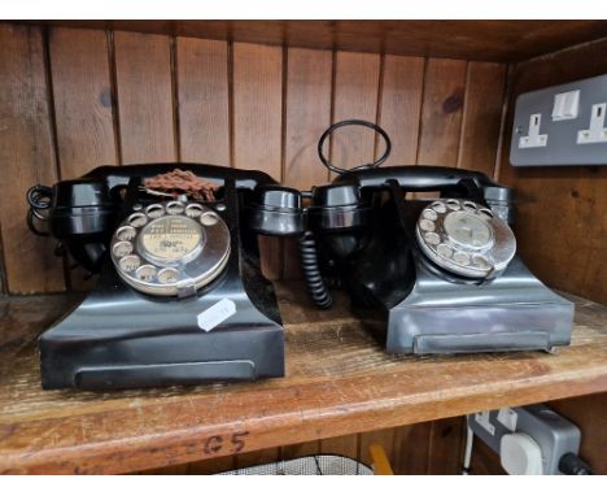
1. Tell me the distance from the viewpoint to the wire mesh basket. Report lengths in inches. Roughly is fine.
17 inches
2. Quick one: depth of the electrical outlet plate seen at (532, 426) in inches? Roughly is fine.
15 inches
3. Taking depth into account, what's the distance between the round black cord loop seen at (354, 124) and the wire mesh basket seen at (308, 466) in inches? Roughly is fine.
12 inches
